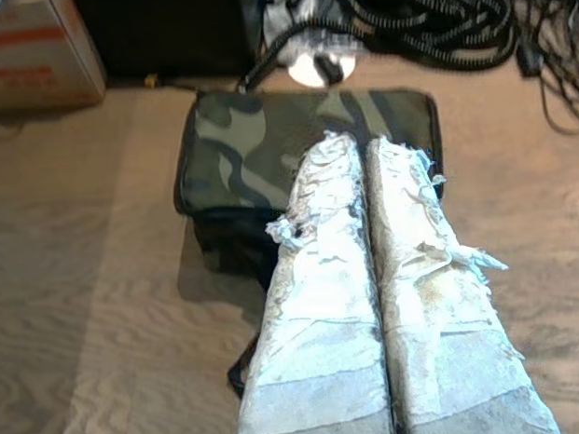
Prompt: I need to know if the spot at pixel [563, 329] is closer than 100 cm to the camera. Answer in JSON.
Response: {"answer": true}

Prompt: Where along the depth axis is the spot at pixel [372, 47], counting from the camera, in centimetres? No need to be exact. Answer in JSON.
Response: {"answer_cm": 104}

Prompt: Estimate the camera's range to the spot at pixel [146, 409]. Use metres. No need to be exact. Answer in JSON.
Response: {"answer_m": 0.76}

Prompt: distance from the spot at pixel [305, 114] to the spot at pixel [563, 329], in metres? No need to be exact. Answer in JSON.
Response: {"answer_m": 0.43}

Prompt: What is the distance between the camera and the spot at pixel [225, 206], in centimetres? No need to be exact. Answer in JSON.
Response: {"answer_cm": 70}

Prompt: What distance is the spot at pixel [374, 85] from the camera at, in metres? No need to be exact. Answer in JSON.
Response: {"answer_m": 1.00}

